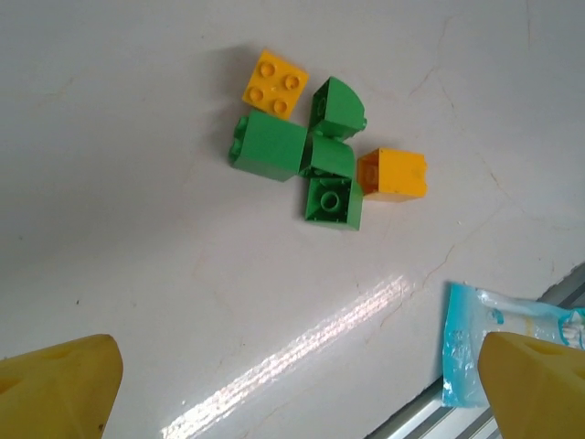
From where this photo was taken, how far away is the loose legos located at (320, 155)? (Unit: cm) 23.6 cm
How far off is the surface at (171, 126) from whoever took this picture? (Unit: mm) 236 mm
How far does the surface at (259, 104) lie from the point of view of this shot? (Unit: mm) 225 mm
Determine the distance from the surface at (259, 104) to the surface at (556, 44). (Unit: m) 0.343 m
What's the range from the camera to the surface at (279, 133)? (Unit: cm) 22.6 cm
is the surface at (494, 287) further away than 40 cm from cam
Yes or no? no
